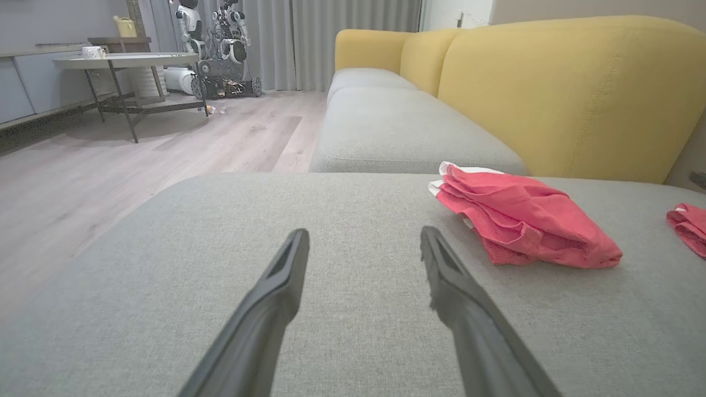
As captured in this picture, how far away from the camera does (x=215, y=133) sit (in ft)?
6.464

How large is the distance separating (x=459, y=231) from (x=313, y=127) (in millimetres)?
1986

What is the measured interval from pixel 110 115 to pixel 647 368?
303.5 cm

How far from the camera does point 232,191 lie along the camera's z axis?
1.474 feet

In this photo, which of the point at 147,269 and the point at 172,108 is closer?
the point at 147,269

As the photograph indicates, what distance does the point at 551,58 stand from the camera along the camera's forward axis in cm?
72.7

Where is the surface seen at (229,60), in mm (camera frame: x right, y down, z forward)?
(-1287, -1441, 3081)

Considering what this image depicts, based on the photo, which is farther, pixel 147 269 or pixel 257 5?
pixel 257 5

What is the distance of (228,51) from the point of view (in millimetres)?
3059

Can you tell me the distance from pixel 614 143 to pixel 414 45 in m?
1.886

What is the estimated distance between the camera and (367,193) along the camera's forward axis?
43.4 cm

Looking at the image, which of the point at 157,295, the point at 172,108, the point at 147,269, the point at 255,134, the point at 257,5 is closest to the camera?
the point at 157,295

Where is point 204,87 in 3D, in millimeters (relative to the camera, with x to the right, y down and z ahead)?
(-1415, -1059, 2816)

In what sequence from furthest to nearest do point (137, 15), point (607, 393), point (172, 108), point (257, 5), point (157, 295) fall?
point (257, 5), point (137, 15), point (172, 108), point (157, 295), point (607, 393)

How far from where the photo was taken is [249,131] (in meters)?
2.029

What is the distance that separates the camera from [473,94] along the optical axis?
1164mm

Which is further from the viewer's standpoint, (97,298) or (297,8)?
(297,8)

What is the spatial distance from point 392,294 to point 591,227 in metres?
0.214

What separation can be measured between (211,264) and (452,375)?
0.246 meters

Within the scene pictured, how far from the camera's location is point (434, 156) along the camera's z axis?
713 millimetres

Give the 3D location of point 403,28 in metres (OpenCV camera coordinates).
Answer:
(0.580, -1.951, 3.344)

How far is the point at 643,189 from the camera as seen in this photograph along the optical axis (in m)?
0.517

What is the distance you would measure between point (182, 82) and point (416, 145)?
314.0cm
